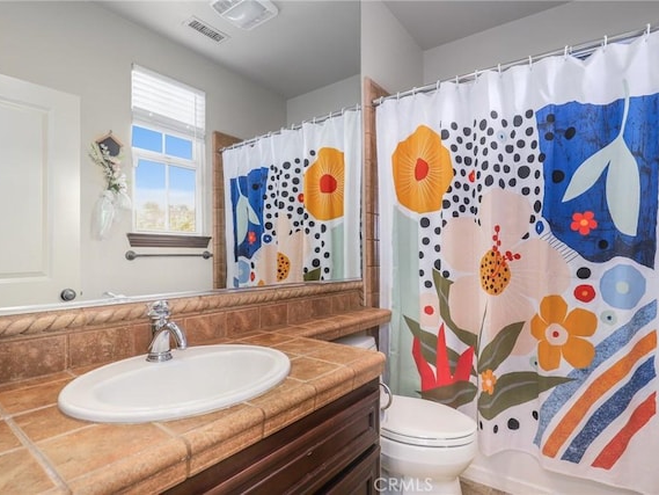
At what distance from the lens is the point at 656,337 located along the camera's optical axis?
1228mm

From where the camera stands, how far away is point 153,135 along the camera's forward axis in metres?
1.07

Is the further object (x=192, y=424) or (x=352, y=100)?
(x=352, y=100)

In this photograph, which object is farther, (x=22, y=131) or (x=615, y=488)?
(x=615, y=488)

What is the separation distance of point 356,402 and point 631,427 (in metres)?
1.15

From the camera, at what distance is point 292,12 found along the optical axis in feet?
4.83

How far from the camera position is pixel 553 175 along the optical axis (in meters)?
1.42

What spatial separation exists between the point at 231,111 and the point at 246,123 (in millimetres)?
76

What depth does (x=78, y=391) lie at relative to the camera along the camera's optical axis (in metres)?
0.73

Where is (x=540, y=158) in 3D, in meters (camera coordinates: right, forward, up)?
(0.89, 1.45, 0.38)

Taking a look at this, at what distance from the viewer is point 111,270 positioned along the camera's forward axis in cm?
100

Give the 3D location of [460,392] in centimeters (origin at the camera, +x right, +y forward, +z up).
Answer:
(63, 165, -69)

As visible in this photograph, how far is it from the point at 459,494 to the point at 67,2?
196cm

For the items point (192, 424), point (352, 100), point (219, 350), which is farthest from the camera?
point (352, 100)

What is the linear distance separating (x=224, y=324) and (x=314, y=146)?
0.98 m

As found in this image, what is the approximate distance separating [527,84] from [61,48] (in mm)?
1642

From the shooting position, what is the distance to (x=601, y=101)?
4.37ft

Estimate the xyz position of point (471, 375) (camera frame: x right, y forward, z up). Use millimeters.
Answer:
(672, 1620, -599)

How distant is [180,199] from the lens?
1126 millimetres

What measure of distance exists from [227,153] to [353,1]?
3.67 ft

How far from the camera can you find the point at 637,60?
126 cm

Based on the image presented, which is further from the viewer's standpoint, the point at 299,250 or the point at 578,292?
the point at 299,250

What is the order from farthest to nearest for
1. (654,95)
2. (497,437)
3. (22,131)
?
1. (497,437)
2. (654,95)
3. (22,131)
